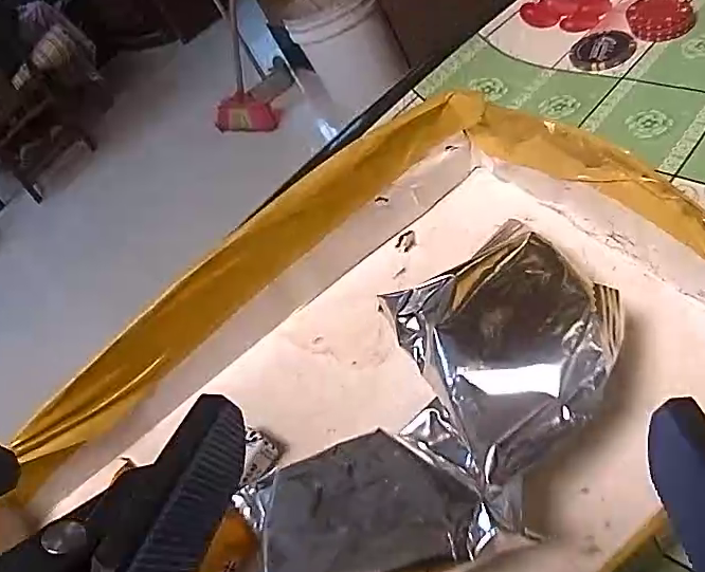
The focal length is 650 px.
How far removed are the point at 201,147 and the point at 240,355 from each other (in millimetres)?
2234

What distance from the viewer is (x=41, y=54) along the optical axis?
2761 mm

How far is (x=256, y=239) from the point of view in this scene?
26.5cm

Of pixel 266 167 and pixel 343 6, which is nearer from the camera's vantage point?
pixel 343 6

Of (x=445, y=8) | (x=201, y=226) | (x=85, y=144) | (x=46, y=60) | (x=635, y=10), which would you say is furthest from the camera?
(x=85, y=144)

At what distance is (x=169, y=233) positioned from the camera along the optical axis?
205.1 centimetres

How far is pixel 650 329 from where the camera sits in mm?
198

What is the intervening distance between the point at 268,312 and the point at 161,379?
2.19 inches

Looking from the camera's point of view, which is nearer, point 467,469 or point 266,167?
point 467,469

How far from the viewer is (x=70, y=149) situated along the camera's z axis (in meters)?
3.138

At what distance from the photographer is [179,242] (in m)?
1.976

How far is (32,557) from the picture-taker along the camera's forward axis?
0.076m

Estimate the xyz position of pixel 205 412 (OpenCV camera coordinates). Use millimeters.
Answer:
(-26, 23, 113)

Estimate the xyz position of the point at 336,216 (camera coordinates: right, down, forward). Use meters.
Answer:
(-0.007, -0.029, 0.272)

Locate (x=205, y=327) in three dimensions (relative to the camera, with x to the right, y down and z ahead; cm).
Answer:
(-6.2, 1.8, 27.2)

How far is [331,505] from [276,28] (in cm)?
243.9

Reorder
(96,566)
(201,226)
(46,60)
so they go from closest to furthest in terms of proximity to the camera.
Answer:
(96,566) → (201,226) → (46,60)

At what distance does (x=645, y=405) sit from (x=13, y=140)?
341.7 cm

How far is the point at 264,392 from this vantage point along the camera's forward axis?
0.265 m

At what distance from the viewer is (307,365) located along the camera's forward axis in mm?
263

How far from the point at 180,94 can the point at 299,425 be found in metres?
2.953

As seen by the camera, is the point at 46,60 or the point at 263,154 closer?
the point at 263,154
